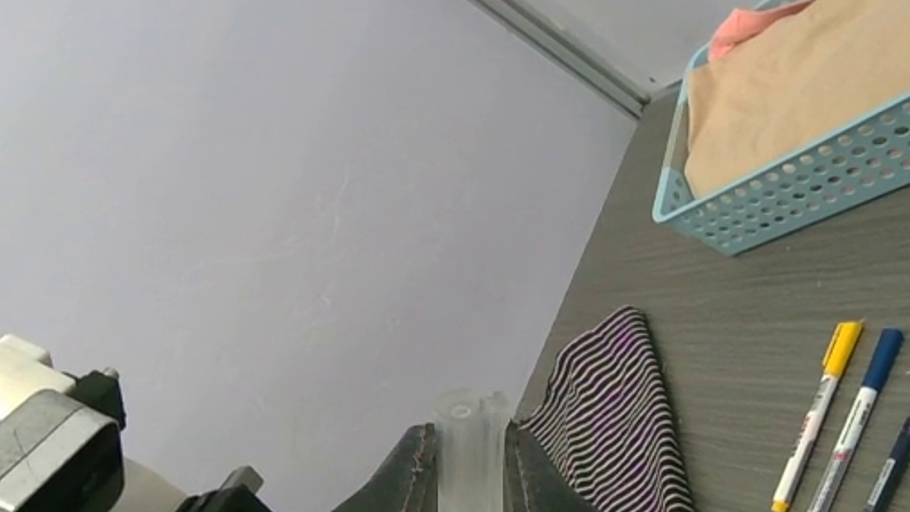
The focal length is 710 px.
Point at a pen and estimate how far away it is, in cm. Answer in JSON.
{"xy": [840, 348], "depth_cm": 47.7}
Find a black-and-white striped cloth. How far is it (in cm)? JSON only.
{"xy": [604, 417], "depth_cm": 67.3}
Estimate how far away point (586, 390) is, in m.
0.712
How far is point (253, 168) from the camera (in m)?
0.795
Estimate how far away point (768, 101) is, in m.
0.576
